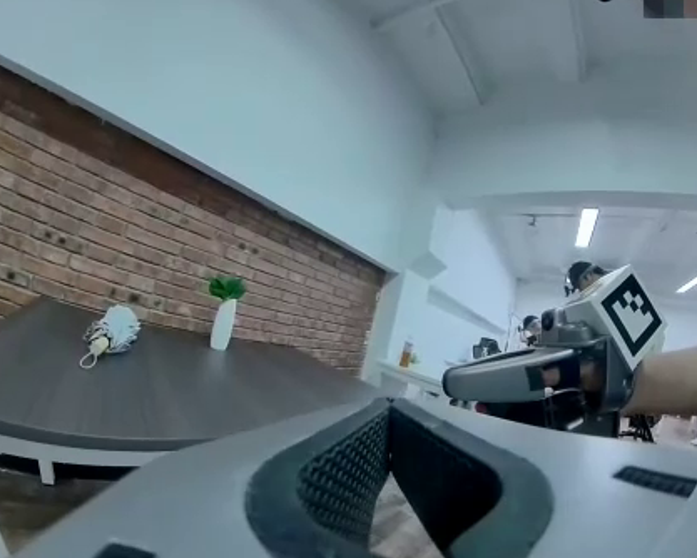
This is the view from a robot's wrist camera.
- Pixel (480, 122) or pixel (540, 171), farther from camera? Answer in a sentence.
- Of pixel (480, 122) and pixel (540, 171), the more remote from the camera is pixel (480, 122).
- Need the closer of pixel (331, 52) and pixel (475, 338) to the camera. Answer in a sentence.
- Checking pixel (331, 52) against pixel (475, 338), the one with less depth is pixel (331, 52).
- Pixel (475, 338) to pixel (500, 241), how far? No need to be exact. Answer in a sentence.
- The segment joining pixel (475, 338) and pixel (500, 241) has a length of 1.8 meters.
- Is the gap between the camera and pixel (500, 241) smaller than 1.7 meters? Answer yes or no.
- No.
- How far is pixel (604, 156) from where the picture was taken? No need to be exact. Answer in a sentence.
- The distance between the lens and pixel (604, 156) is 1.1 meters.
- What's the distance from my viewpoint to pixel (447, 126)? No need to be exact. Answer in a sentence.
- Pixel (447, 126) appears at a camera distance of 2.1 meters.
